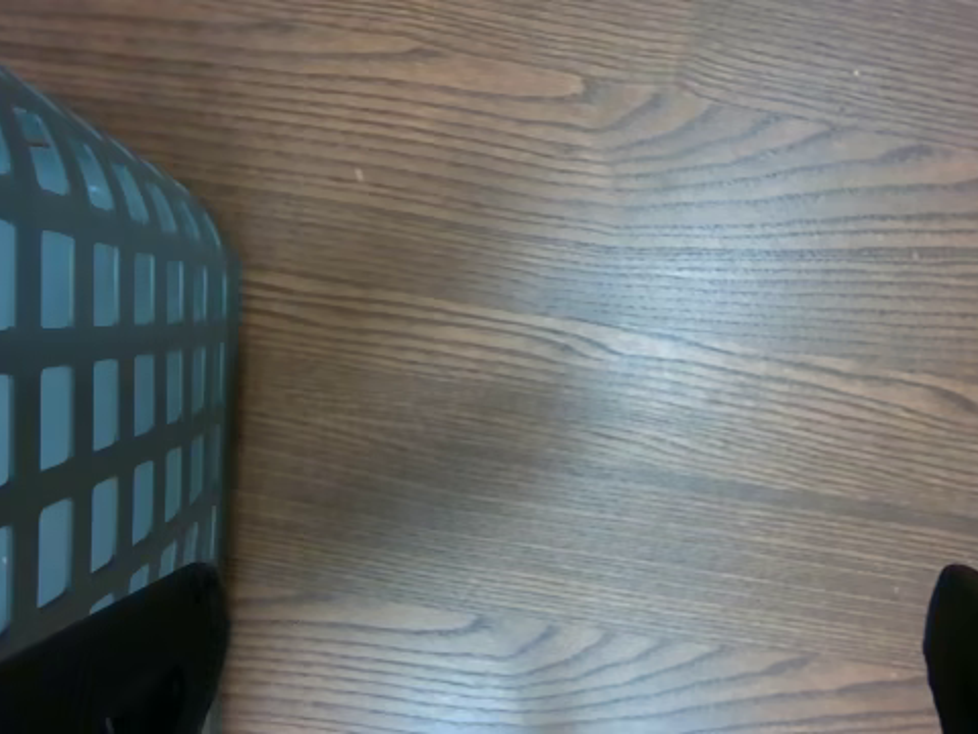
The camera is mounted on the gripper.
From the wrist camera, does the grey plastic basket at [78, 268] show up left or right of the gripper?
[1] right
[2] left
Answer:
2
